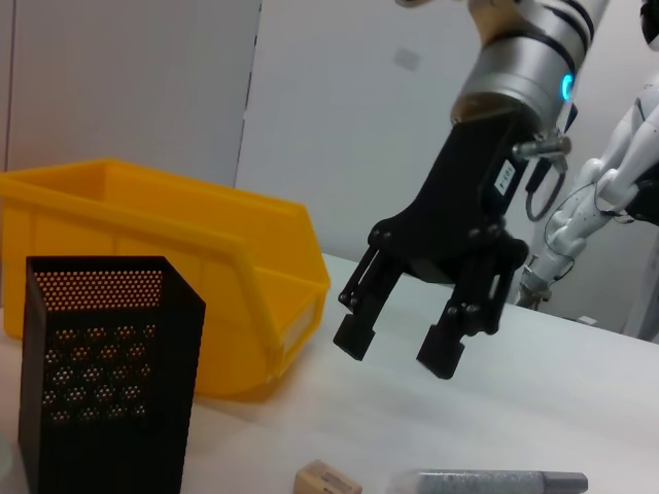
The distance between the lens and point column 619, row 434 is 19 inches.
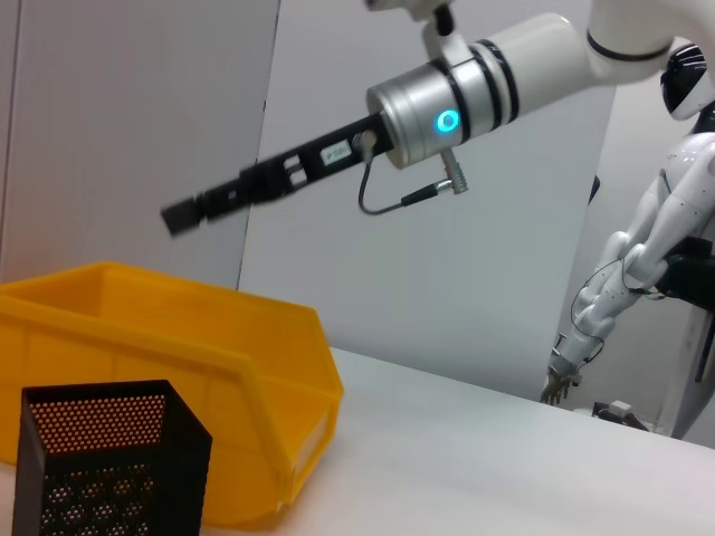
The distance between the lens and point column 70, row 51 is 20 inches.
